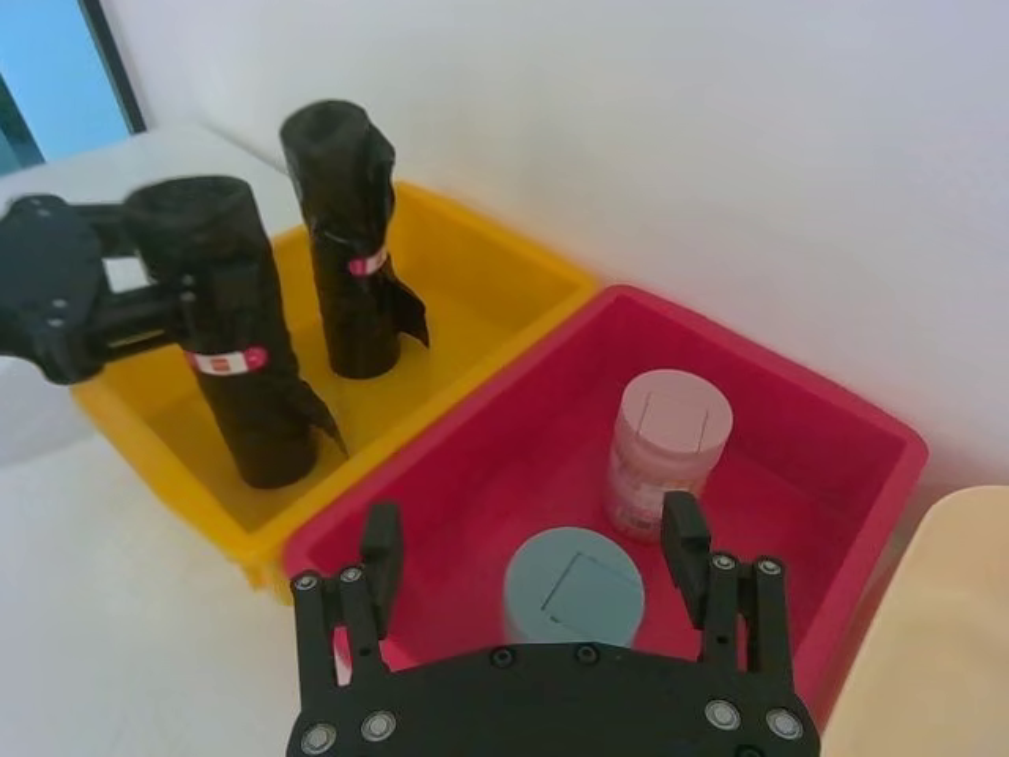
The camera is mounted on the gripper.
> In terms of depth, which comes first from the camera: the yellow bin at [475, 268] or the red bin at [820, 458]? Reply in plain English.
The red bin is nearer.
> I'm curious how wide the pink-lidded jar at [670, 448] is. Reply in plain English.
It measures about 46mm.
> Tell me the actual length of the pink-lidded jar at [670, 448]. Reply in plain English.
That's around 85mm.
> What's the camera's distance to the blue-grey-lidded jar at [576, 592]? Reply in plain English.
I'd estimate 211mm.
